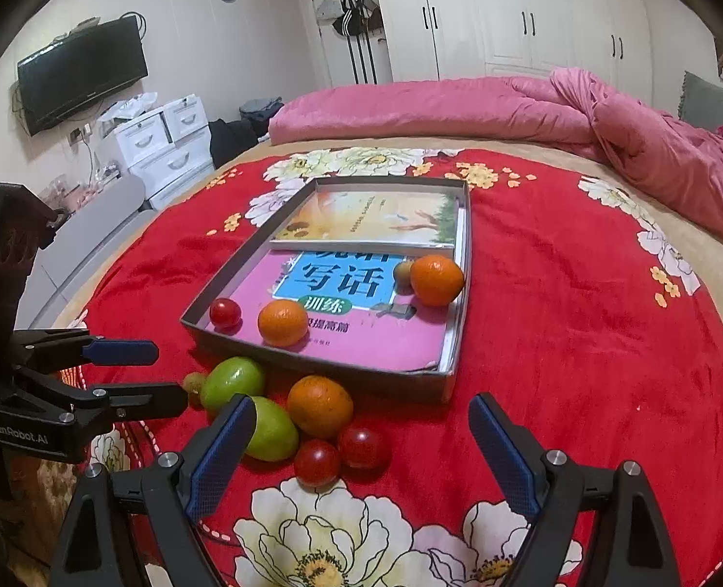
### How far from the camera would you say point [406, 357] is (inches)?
About 8.1 inches

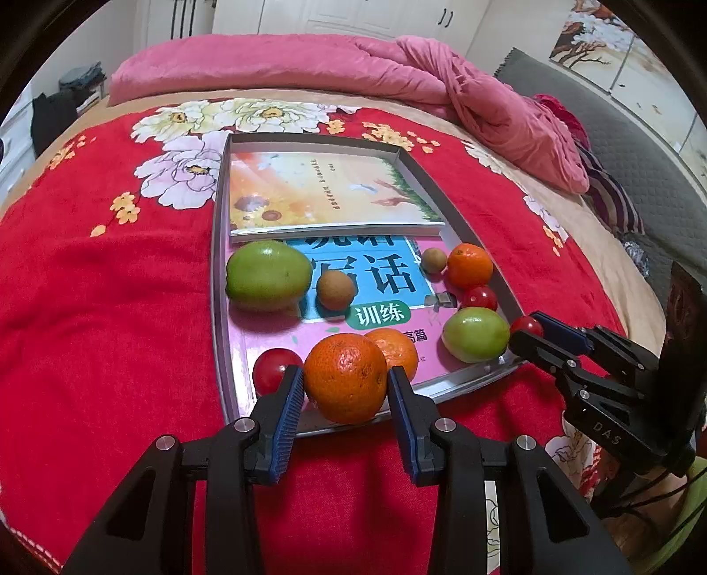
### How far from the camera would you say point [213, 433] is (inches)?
About 4.9 inches

